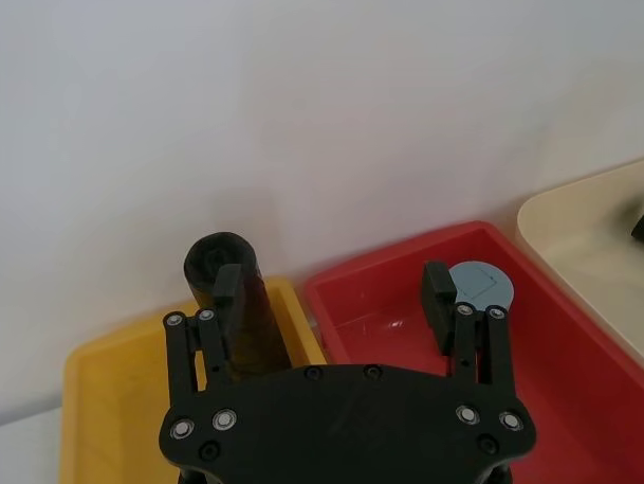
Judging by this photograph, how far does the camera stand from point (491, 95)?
0.308 meters

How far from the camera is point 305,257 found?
1.144 ft

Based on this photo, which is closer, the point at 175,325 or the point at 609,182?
the point at 175,325

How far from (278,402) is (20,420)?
38.4 cm

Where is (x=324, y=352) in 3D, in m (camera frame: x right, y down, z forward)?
(0.002, 0.093, 0.351)

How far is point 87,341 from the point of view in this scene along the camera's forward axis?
337 mm

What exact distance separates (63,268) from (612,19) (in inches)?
17.17

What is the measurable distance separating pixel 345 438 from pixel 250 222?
230 millimetres

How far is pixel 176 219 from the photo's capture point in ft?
0.937

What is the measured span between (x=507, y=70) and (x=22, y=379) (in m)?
0.453

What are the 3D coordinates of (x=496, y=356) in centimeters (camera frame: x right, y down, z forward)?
(5.3, 3.5, 12.6)

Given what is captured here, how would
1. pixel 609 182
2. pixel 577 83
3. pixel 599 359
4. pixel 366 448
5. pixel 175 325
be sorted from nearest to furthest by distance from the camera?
pixel 366 448 → pixel 175 325 → pixel 599 359 → pixel 577 83 → pixel 609 182

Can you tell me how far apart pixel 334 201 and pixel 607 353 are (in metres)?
0.215

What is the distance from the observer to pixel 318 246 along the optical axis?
0.345 metres

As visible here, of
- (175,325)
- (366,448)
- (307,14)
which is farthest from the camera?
(307,14)

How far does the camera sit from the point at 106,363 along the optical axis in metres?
0.329

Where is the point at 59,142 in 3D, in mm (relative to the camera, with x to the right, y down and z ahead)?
(-143, -54, 224)

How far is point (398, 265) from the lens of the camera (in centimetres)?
36.9

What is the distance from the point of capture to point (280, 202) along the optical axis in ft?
0.993

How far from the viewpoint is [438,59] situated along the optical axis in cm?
27.3

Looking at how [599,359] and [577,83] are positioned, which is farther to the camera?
[577,83]

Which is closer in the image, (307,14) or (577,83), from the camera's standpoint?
(307,14)

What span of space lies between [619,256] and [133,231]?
472mm
